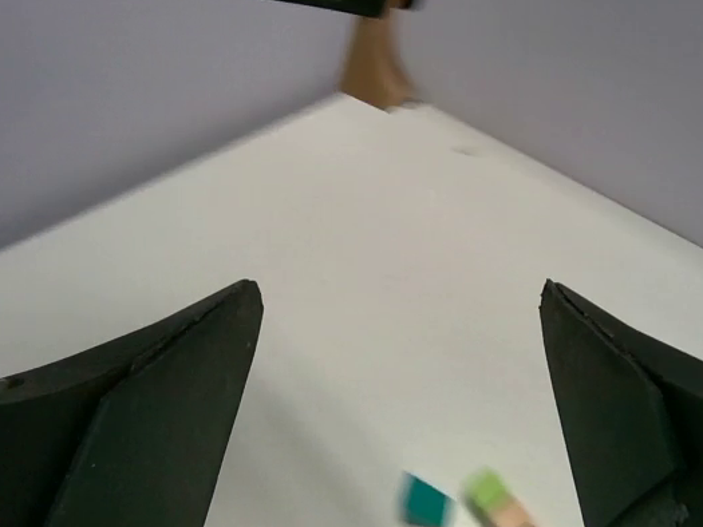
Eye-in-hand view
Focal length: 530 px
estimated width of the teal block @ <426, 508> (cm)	3.9
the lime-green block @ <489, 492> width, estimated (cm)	3.1
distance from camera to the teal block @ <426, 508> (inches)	16.2
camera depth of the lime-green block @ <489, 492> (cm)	40.6
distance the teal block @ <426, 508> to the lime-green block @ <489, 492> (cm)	5.1
